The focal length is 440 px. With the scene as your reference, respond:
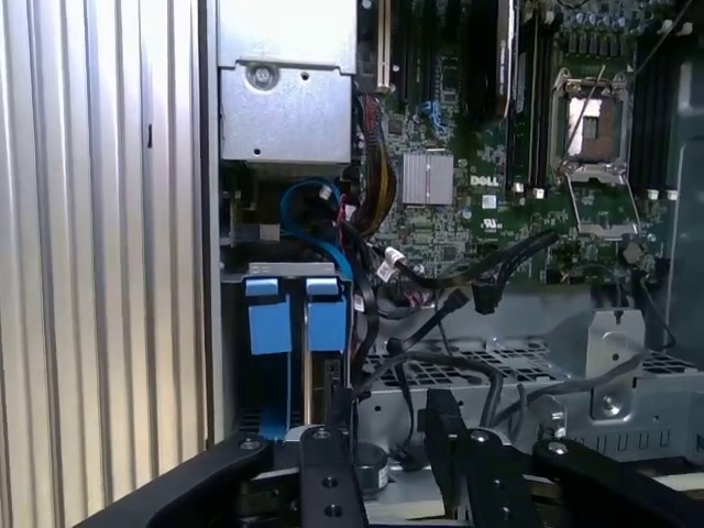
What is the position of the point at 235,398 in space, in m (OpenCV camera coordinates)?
(-0.083, 0.092, 0.307)

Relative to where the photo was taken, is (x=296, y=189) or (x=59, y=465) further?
(x=59, y=465)

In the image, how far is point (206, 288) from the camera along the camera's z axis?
0.220 metres

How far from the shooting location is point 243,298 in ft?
0.749

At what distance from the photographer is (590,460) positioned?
103mm

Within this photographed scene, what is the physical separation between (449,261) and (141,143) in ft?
0.908

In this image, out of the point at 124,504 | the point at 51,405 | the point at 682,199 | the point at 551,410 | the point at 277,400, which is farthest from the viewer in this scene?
the point at 682,199

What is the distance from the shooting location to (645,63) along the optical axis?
387mm

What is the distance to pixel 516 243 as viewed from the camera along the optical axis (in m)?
0.392

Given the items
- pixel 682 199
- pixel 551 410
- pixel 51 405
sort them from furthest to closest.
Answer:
1. pixel 682 199
2. pixel 51 405
3. pixel 551 410

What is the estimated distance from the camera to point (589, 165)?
1.273 feet

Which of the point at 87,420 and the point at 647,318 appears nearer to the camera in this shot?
the point at 87,420

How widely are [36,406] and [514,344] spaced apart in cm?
42.2

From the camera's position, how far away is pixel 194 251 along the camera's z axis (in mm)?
368

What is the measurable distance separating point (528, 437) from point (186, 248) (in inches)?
11.85

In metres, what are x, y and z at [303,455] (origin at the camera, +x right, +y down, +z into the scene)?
(-0.012, 0.045, 0.104)

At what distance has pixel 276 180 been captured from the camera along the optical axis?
28.2cm

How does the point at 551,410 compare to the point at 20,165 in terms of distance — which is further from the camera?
the point at 20,165

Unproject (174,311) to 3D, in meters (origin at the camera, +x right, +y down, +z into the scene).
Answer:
(-0.152, 0.037, 0.369)

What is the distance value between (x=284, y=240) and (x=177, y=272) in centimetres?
13.2

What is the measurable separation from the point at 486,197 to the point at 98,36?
13.52 inches

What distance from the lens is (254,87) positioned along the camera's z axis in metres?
0.206
